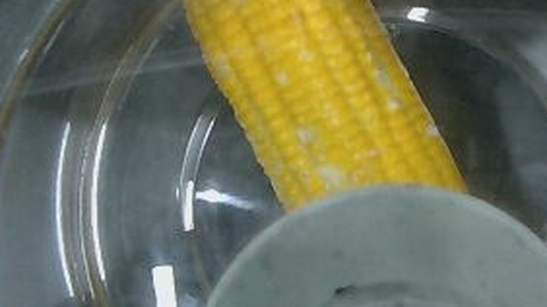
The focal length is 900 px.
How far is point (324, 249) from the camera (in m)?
0.16
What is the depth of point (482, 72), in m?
0.30
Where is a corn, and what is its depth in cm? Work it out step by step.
Position in the image: (307, 67)
Endpoints: (238, 122), (390, 44)
Size in pixels = sqrt((390 - 238)^2 + (122 - 44)^2) = 171 px
Physical size ≈ 4.7 cm
Distance = focal length * physical size / size in pixels = 900 * 4.7 / 171 = 24.7 cm
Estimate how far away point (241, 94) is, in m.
0.25
